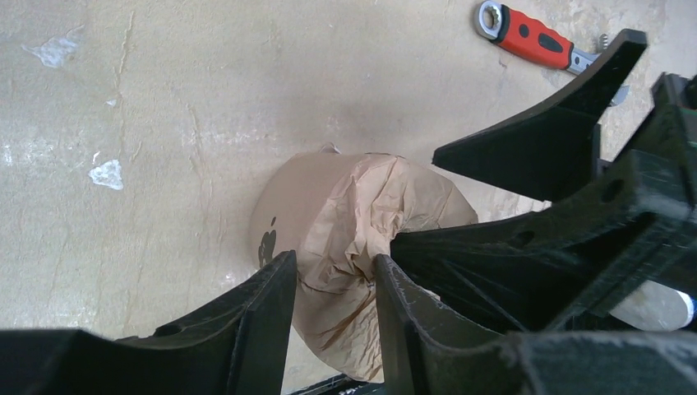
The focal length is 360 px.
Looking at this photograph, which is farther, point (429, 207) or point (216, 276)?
point (216, 276)

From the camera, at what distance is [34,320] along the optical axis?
0.197 metres

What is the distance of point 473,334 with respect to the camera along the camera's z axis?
6.7cm

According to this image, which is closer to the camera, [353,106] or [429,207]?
[429,207]

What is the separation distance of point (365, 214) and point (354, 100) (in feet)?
0.499

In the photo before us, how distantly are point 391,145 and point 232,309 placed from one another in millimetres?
231

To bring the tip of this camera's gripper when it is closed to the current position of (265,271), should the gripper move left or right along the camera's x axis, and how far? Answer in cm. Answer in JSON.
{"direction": "left", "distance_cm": 2.1}

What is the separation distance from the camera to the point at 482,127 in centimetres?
34.2

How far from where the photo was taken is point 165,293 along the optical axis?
227mm

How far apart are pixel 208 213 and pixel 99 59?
107 millimetres

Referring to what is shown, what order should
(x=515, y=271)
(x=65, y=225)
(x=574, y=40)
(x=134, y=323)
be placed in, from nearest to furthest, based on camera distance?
1. (x=515, y=271)
2. (x=65, y=225)
3. (x=134, y=323)
4. (x=574, y=40)

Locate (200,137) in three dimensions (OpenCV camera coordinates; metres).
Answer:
(-0.098, -0.039, 0.227)

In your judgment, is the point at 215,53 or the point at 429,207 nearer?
the point at 429,207

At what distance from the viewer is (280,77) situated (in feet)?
0.812

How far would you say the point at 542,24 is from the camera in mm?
346

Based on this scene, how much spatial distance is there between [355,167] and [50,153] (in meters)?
0.172

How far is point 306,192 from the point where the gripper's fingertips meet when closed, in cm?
3.9

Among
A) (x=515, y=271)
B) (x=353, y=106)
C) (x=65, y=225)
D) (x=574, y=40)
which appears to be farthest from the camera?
(x=574, y=40)

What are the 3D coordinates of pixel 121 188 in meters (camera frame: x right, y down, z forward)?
(-0.138, -0.007, 0.210)

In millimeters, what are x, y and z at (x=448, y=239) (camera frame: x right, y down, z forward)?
(41, 17, 151)

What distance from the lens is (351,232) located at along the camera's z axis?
0.477ft

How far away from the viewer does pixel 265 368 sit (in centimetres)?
9.1

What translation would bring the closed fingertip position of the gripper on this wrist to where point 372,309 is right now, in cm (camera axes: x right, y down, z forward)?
(1.6, 2.3, 0.6)

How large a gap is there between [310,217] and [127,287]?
0.144m

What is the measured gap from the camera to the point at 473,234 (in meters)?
0.143

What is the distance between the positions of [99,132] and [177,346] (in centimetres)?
20.2

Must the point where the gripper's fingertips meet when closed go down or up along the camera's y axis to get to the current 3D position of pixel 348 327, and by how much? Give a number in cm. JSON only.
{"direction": "down", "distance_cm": 3.1}
